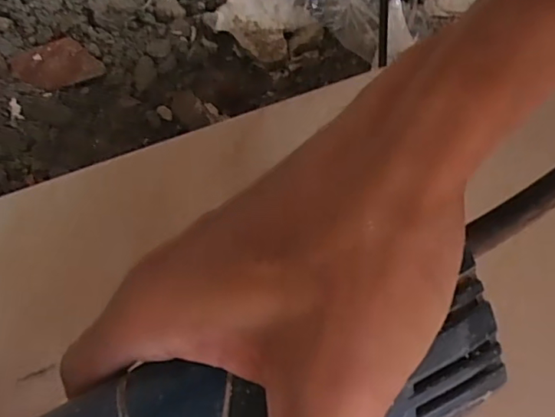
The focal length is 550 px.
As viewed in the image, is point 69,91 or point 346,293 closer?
point 346,293

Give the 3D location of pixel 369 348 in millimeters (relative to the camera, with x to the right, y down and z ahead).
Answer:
(22, 33, 129)

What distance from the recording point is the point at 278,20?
0.40 meters

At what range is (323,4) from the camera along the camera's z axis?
0.41 metres

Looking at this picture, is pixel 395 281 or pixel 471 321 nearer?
pixel 395 281

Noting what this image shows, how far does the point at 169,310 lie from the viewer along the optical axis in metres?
0.15

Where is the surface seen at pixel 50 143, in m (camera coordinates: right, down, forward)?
(-0.157, -0.045, 0.377)

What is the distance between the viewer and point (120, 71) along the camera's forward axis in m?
0.40

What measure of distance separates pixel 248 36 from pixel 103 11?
111 millimetres

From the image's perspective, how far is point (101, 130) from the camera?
1.267 ft

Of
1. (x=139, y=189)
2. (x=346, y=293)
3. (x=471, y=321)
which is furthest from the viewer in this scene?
(x=139, y=189)

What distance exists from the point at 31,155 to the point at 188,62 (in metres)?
0.13

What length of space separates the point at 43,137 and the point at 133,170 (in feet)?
0.43

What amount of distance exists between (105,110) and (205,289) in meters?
0.28

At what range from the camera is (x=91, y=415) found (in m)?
0.16

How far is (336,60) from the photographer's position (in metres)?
0.40

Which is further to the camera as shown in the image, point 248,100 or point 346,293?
point 248,100

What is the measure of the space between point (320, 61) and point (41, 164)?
209mm

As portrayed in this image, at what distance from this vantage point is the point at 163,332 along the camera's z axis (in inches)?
6.04

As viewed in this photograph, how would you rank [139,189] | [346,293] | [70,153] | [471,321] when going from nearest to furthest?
1. [346,293]
2. [471,321]
3. [139,189]
4. [70,153]

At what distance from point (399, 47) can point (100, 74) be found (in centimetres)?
22.1

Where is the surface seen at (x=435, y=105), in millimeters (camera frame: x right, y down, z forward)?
(40, -26, 140)

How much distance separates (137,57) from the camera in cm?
39.8
